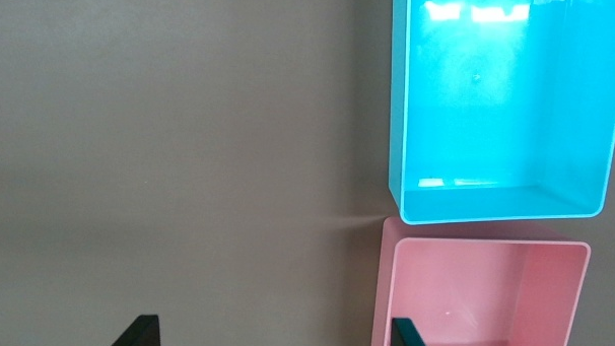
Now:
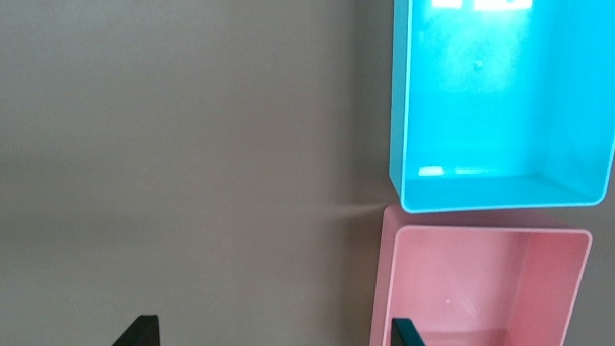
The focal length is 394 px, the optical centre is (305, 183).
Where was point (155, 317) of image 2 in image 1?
on the gripper
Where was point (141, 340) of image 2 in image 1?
on the gripper
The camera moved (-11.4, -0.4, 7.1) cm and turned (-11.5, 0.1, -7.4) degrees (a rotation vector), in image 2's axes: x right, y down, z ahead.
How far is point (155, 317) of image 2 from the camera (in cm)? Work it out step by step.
In image 1: it moves with the camera, so can't triangulate
Depth ≈ 14.7 cm
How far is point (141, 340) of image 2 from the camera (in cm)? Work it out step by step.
In image 1: it moves with the camera, so can't triangulate
Depth ≈ 13.3 cm
